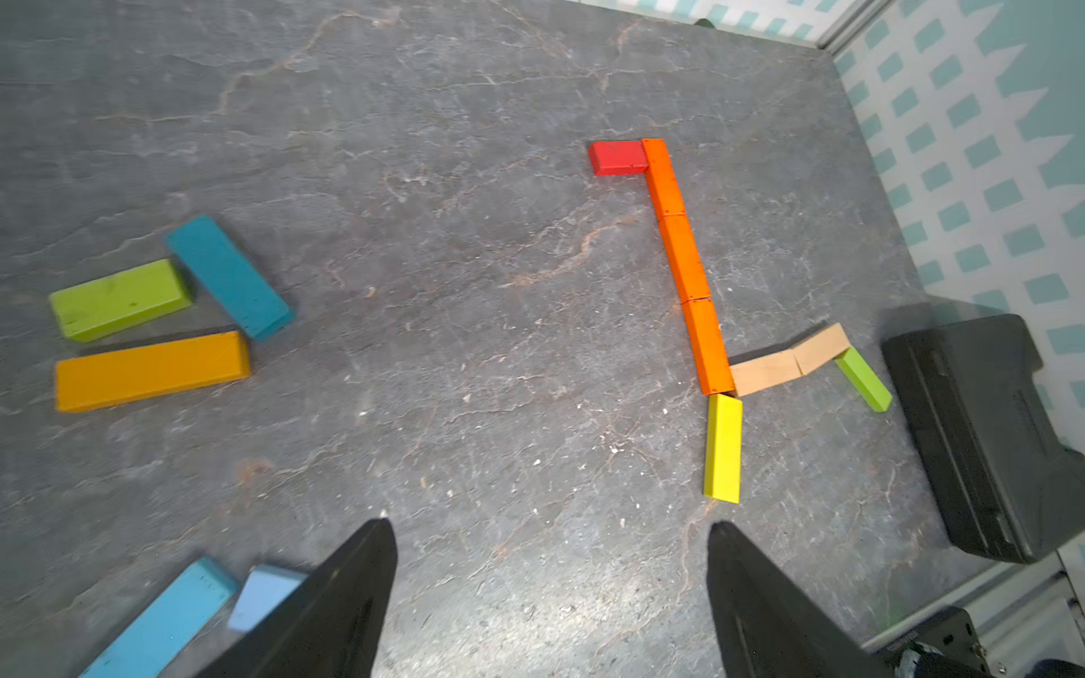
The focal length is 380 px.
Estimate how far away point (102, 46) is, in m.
0.289
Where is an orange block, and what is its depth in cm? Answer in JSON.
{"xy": [114, 377], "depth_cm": 23.3}
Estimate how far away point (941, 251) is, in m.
0.552
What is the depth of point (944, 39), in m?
0.529
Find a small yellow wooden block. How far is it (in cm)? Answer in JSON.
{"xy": [725, 408], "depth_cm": 36.4}
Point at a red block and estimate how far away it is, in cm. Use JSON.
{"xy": [616, 156], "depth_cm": 40.2}
